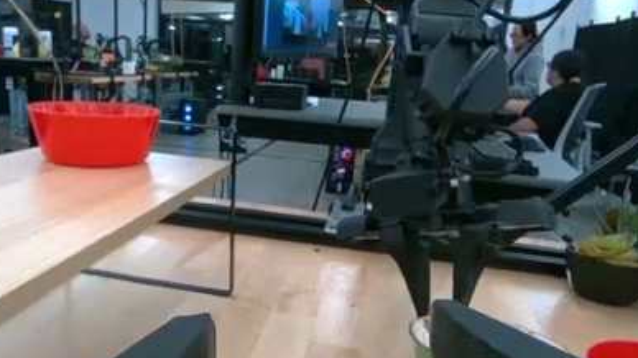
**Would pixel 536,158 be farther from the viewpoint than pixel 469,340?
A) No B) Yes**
B

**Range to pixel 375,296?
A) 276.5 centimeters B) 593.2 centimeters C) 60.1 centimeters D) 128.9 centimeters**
C

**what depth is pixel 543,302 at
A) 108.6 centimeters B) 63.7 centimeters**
B

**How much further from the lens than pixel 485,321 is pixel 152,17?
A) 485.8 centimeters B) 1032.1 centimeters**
A

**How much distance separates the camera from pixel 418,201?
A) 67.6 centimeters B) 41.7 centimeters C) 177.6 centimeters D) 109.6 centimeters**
B

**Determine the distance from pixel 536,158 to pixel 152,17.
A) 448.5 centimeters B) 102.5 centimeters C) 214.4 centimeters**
A

